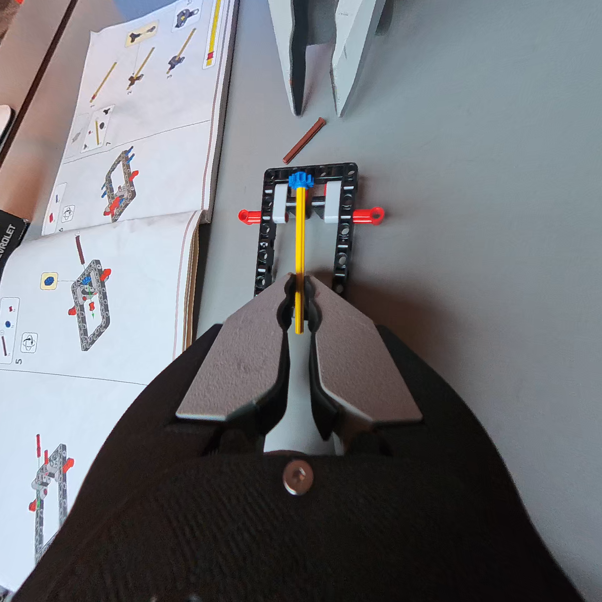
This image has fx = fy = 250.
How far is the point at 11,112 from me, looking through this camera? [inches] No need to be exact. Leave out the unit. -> 13
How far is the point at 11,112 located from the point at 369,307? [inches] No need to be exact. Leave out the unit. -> 21
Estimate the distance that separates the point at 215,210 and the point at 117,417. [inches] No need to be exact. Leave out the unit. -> 6
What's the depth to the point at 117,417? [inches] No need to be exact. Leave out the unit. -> 7
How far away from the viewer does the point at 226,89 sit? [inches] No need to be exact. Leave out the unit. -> 9
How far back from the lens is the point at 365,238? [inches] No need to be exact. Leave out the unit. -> 6
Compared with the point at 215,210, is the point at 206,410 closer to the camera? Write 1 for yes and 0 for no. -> 1
